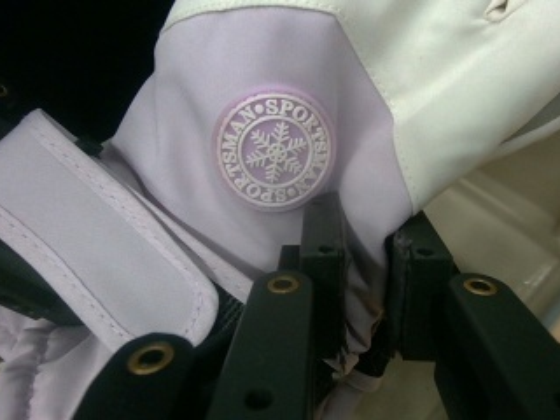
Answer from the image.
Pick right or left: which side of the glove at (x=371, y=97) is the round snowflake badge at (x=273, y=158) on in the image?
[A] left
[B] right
A

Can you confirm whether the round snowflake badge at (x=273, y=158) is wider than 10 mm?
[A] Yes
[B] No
A

